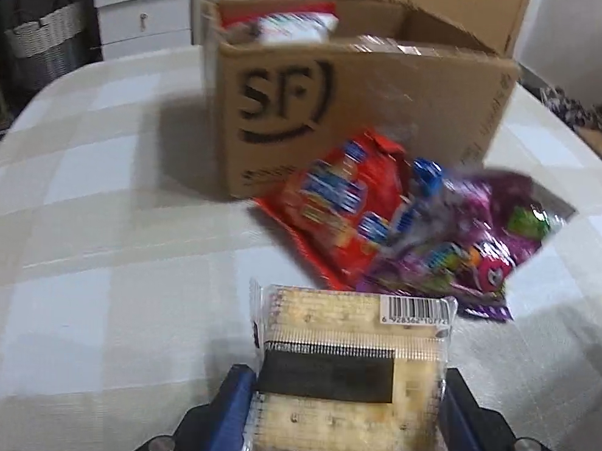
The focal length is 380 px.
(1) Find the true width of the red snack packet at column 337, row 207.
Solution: 7.9 cm
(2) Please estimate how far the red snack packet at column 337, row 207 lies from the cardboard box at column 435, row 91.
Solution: 10.3 cm
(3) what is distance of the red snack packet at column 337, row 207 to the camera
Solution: 20.3 cm
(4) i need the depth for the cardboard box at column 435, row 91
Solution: 21.7 cm
